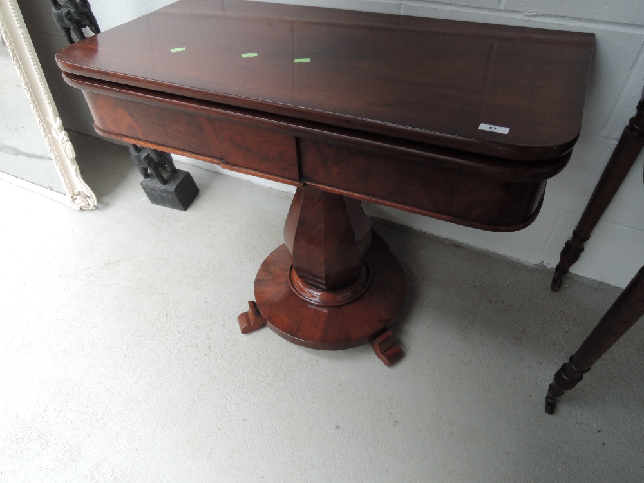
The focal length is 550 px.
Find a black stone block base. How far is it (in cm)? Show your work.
Pixel: (172, 190)
Edges: (143, 190), (198, 190)
Apparent span = 198 - 143 = 55 px
Actual span ≈ 19.1 cm
Depth = focal length × actual span / apparent span = 550 × 19.1 / 55 = 191.0 cm
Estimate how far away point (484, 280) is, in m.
1.64
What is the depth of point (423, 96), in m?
1.00
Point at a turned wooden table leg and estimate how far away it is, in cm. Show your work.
Pixel: (329, 279)
Edges: (302, 187), (350, 347)
Apparent span = √((350 - 302)² + (347 - 187)²) = 167 px
Actual span ≈ 44.4 cm
Depth = focal length × actual span / apparent span = 550 × 44.4 / 167 = 146.2 cm
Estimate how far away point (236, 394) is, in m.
1.42
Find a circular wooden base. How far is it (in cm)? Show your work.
Pixel: (331, 318)
Edges: (257, 308), (404, 295)
Apparent span = √((404 - 257)² + (308 - 295)²) = 148 px
Actual span ≈ 40.1 cm
Depth = focal length × actual span / apparent span = 550 × 40.1 / 148 = 149.0 cm
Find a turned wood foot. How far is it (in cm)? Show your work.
Pixel: (563, 383)
Edges: (545, 411), (574, 356)
Apparent span = √((574 - 545)² + (411 - 356)²) = 62 px
Actual span ≈ 14.2 cm
Depth = focal length × actual span / apparent span = 550 × 14.2 / 62 = 126.0 cm
